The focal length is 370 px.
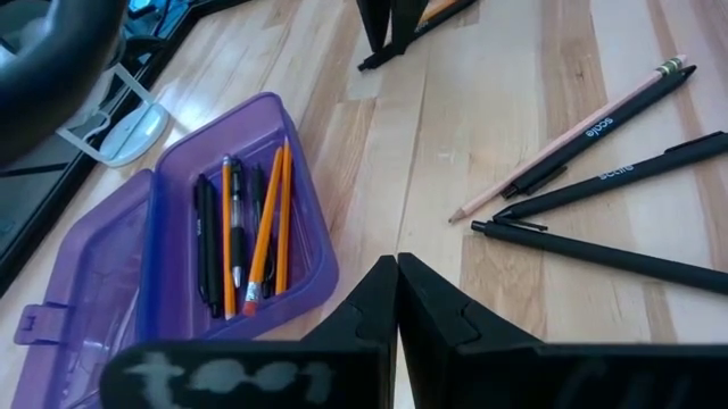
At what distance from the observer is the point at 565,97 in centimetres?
26.4

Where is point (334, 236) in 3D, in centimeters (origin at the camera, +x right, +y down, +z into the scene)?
(-2.3, 2.2, 27.4)

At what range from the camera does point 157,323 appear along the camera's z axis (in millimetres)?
257

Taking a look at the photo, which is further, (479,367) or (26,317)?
(26,317)

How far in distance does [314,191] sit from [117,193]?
0.229 meters

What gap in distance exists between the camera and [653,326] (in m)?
0.173

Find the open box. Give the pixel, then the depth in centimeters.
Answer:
(182, 250), 31.5 centimeters

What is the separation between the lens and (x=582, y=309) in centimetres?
18.8

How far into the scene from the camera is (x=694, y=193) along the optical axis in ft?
0.648

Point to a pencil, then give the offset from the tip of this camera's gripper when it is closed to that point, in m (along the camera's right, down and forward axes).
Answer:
(567, 134), offset (0.122, -0.067, 0.131)

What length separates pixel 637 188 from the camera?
211 mm

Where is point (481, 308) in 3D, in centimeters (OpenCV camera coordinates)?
(2.2, 2.0, 7.1)

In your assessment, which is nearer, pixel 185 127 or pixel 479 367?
pixel 479 367

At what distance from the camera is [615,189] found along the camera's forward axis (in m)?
0.215

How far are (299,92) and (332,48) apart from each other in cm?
7.3

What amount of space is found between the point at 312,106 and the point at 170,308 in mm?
226

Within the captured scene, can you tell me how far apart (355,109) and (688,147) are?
246 millimetres

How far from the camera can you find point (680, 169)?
207 millimetres

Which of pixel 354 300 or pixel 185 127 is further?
pixel 185 127
